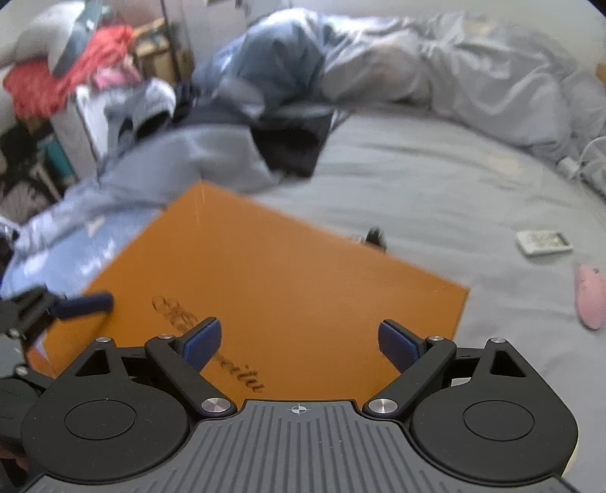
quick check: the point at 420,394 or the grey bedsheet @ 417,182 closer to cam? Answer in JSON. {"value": "point at 420,394"}
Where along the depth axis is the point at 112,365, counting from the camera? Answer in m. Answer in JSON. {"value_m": 0.066}
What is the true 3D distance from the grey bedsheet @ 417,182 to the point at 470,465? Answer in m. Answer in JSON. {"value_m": 0.497}
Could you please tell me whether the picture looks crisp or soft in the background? Soft and slightly blurry
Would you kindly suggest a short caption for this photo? Robot gripper over a cluttered bed
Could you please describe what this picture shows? A black and grey gripper with blue fingertips is in front of a flat orange box or board on a bed with a pale grey sheet, with rumpled bedding, clothes and a few small objects around it.
